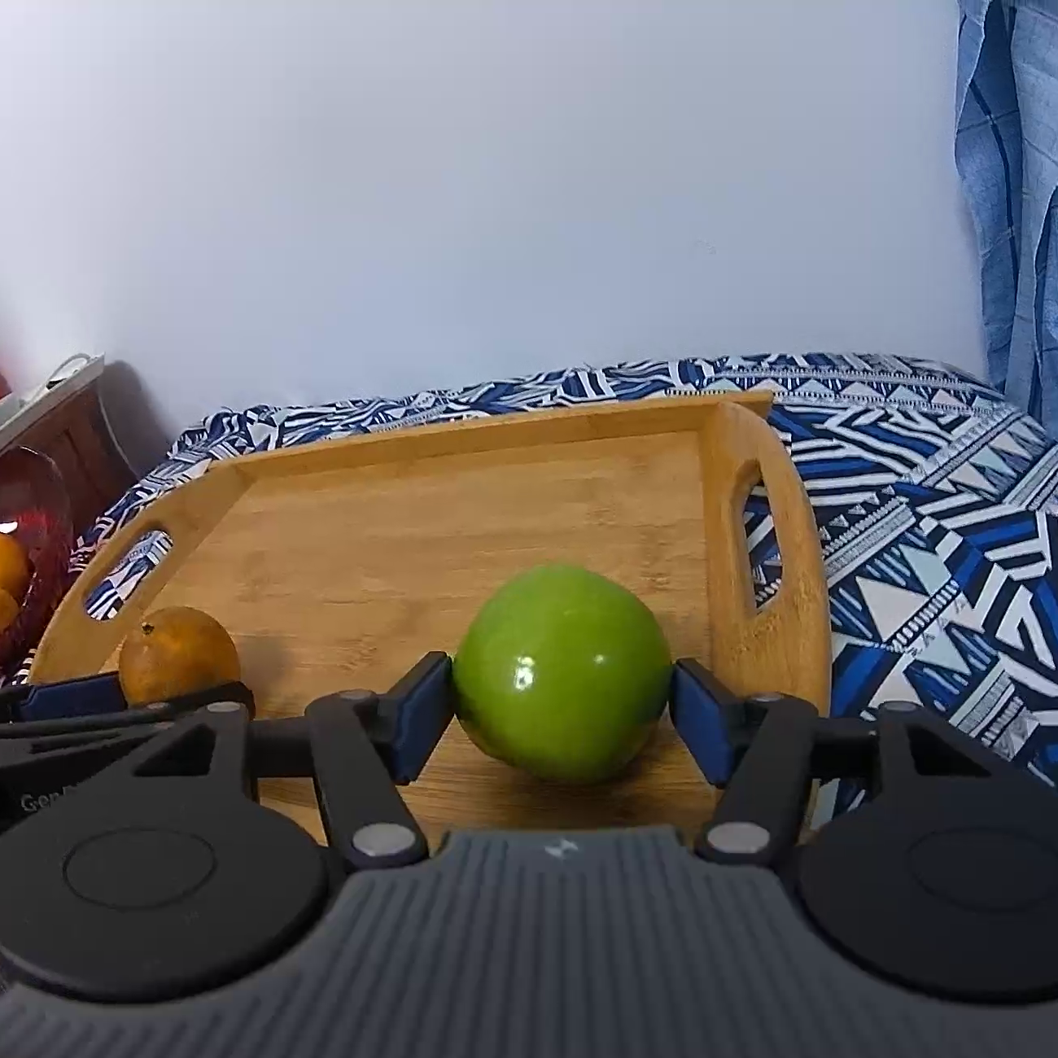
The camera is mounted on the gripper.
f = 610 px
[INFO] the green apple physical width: 44 mm
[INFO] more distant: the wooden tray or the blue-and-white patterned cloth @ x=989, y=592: The wooden tray
